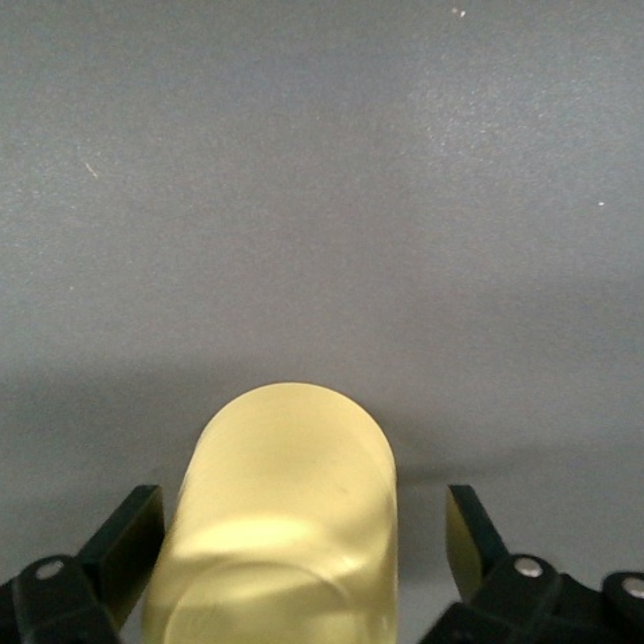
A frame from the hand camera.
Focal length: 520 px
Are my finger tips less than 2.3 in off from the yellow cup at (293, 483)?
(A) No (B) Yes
B
